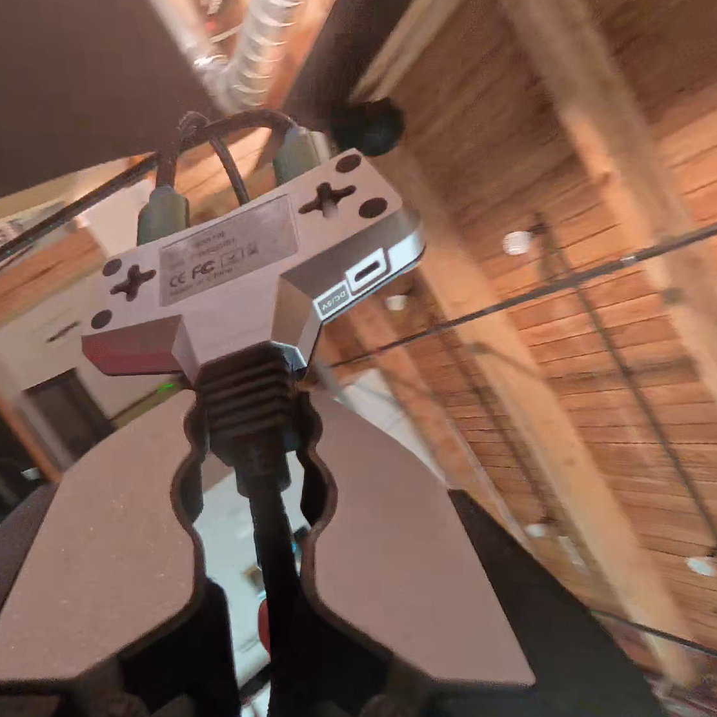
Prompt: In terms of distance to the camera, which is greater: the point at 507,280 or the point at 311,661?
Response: the point at 507,280

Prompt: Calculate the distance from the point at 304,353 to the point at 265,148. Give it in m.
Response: approx. 3.107 meters

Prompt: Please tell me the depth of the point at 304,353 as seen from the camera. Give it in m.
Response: approx. 0.137 meters

